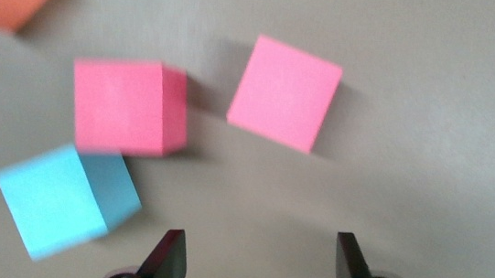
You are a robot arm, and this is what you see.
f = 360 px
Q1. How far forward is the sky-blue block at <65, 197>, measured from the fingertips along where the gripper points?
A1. 3.0 inches

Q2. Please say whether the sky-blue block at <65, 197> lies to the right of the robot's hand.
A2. no

